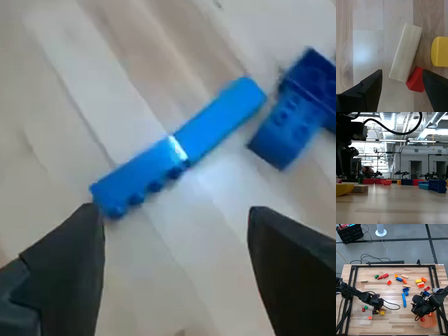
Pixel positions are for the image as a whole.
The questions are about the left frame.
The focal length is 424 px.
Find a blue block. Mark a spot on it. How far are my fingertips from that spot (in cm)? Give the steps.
Where the fingertips would meet: pixel (181, 221), depth ≈ 10.9 cm
Blue block: pixel (316, 109), depth ≈ 29.2 cm
Forward = object depth − fingertip depth = 29.2 − 10.9 = 18.3 cm
Right of the fingertips ≈ 11.1 cm
Down from the fingertips ≈ -4.6 cm
Total distance = √(forward² + right² + down²) = √(18.3² + 11.1² + (-4.6)²) = 21.9 cm
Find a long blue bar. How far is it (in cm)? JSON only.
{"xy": [181, 161], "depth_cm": 28.5}
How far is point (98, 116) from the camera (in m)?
0.31
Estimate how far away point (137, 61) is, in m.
0.32
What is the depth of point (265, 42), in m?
0.33
